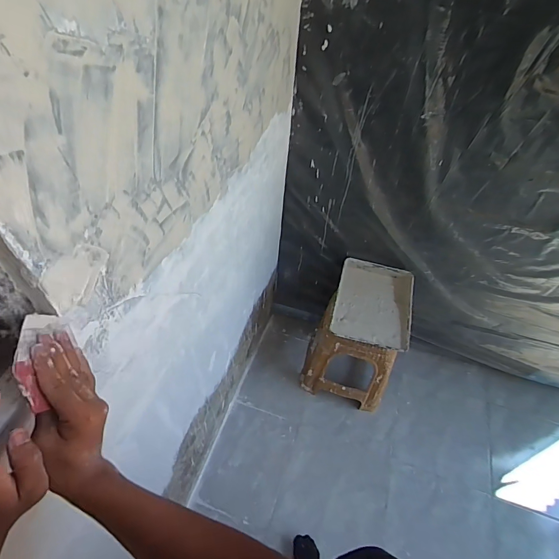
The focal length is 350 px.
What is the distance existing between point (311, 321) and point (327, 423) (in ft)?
1.470

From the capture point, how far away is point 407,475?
1.348 m

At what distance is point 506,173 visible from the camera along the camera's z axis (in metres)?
0.976

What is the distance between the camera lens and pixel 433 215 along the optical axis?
1137 mm

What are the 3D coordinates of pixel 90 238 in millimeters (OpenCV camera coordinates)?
(-221, -48, 411)

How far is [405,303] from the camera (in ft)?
4.316

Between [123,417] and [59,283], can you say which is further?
[123,417]

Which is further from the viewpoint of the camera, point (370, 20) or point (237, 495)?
point (237, 495)

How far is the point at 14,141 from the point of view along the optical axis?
29.4cm

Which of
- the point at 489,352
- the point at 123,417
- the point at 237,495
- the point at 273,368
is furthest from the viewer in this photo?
the point at 273,368

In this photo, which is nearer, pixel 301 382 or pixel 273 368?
pixel 301 382

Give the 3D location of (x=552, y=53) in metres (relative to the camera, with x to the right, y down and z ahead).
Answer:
(0.596, -0.495, 0.767)

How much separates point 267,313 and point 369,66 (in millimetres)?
1104

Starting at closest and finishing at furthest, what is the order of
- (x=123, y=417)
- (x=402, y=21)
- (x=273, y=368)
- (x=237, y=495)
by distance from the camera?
(x=123, y=417) → (x=402, y=21) → (x=237, y=495) → (x=273, y=368)

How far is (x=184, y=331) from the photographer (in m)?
0.766

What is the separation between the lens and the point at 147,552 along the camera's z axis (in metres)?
0.362

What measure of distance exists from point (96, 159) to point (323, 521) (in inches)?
54.86

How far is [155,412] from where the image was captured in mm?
757

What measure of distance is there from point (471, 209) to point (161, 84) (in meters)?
0.977

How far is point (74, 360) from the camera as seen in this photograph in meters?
0.387

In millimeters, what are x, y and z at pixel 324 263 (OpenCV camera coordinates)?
(183, -64, 1433)

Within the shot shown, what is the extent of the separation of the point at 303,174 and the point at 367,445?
3.536ft

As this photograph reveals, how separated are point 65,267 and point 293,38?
30.91 inches
